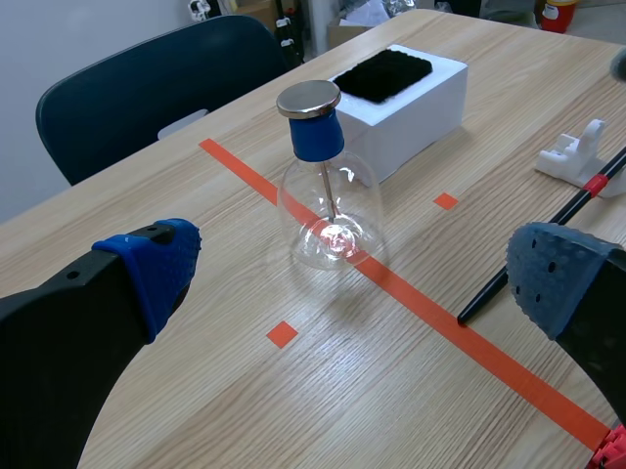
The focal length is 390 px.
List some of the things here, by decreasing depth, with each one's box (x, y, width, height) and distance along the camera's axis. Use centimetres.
- dark blue chair: [36, 16, 252, 169]; 58.9 cm
- white box: [336, 45, 132, 137]; 39.5 cm
- white plastic holder: [536, 119, 90, 79]; 37.8 cm
- black stick: [458, 148, 168, 176]; 33.4 cm
- clear glass bottle: [277, 80, 105, 190]; 31.2 cm

